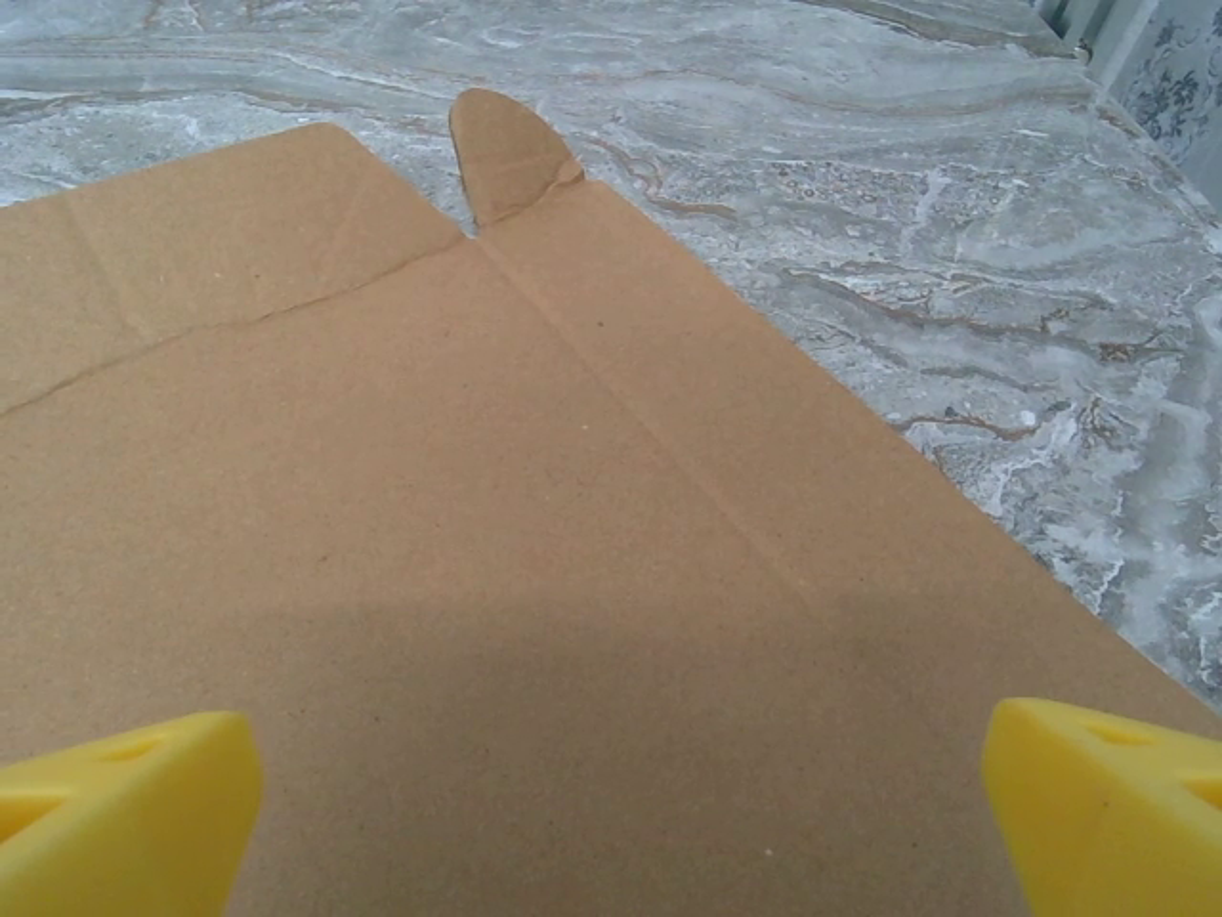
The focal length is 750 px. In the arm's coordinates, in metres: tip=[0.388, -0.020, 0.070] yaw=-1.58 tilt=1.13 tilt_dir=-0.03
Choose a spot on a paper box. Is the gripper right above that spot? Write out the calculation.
Paper box: pixel (480, 554)
Spot straight below the gripper: (611, 842)
Error right in the image: about -0.030 m
Error up in the image: about 0.060 m
Image right, in the arm's axes = (cos(yaw), sin(yaw)) = (cos(-1.58), sin(-1.58)) = (-0.009, -1.000)
Image up, in the arm's axes = (-sin(yaw), cos(yaw)) = (1.000, -0.009)
Move = error right * image right + error up * image up = -0.030 * (-0.009, -1.000) + 0.060 * (1.000, -0.009) = (0.060, 0.029) m
New position = tip + move = (0.388, -0.020) + (0.060, 0.029) = (0.448, 0.009) m
Length of the move = sqrt(0.060^2 + 0.029^2) = 0.067 m
Lined up (within 0.02 m)? 0.067 >= 0.02, so no
